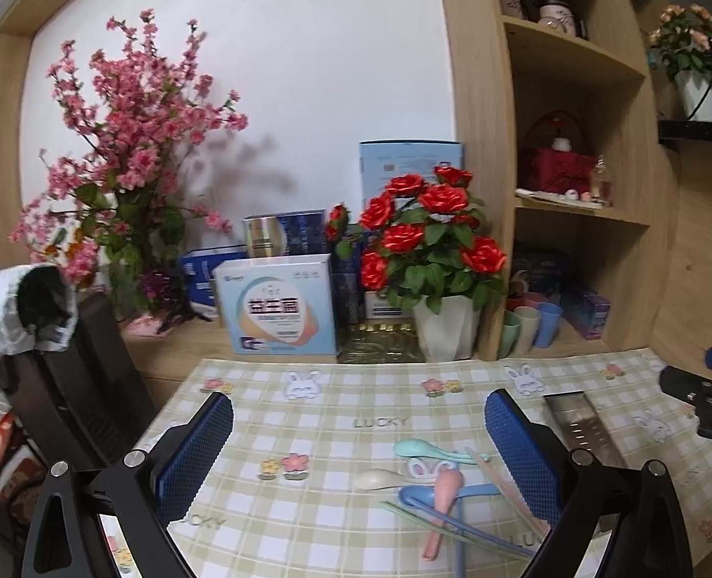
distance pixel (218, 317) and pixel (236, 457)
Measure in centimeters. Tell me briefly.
The distance from pixel (218, 317) to pixel (236, 457) is 58.7 cm.
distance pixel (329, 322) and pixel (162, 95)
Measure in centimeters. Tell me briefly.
The distance from pixel (329, 322) to pixel (162, 95) is 91.5 cm.
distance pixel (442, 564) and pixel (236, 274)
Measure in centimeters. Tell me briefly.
The distance from pixel (442, 564) to pixel (236, 274) is 68.6 cm.
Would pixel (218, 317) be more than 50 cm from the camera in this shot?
Yes
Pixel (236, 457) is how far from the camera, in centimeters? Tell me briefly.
Looking through the camera, pixel (236, 457) is about 42.5 cm away.
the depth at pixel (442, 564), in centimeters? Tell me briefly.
The camera is separated from pixel (442, 564) by 25.0 cm.
